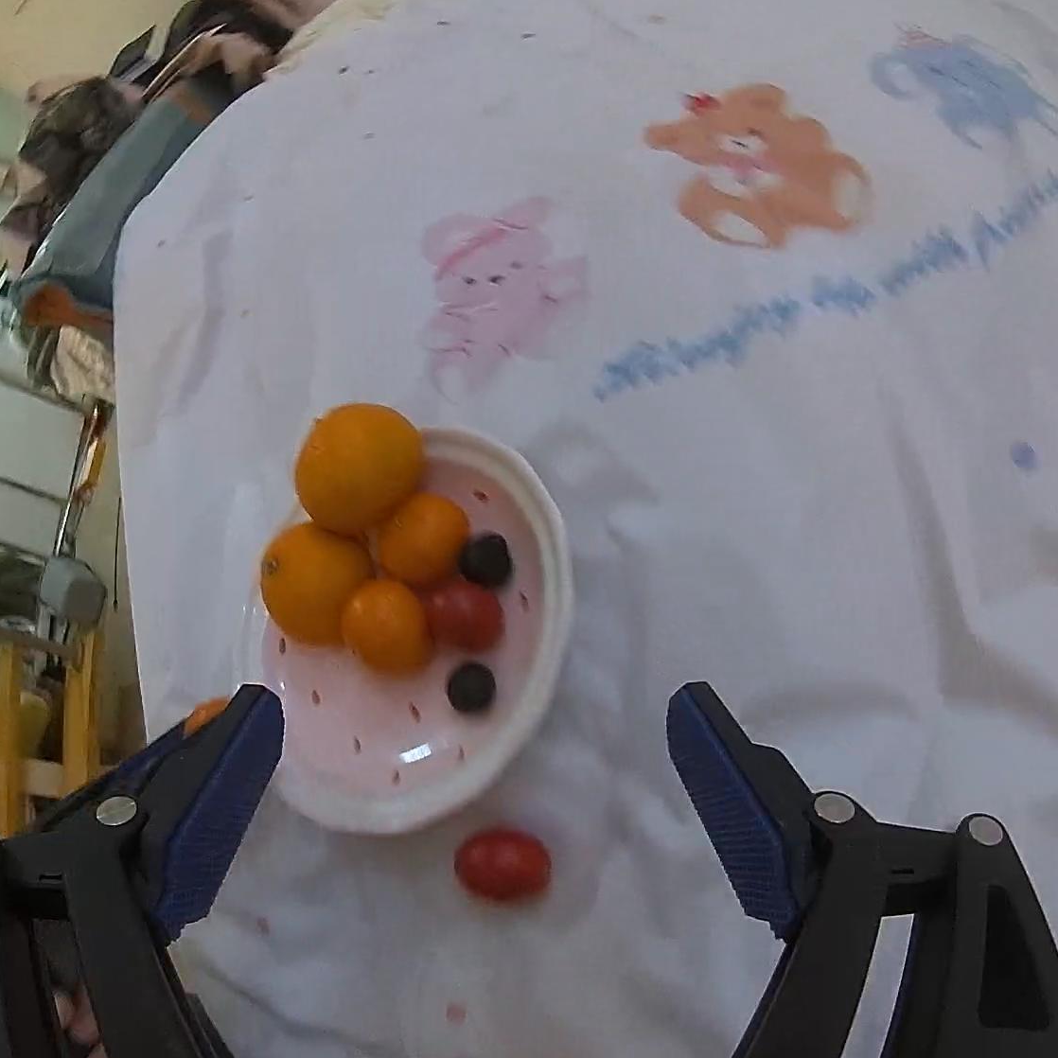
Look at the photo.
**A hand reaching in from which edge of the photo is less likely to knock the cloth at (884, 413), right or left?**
left

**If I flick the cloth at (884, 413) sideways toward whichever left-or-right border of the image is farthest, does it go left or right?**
left

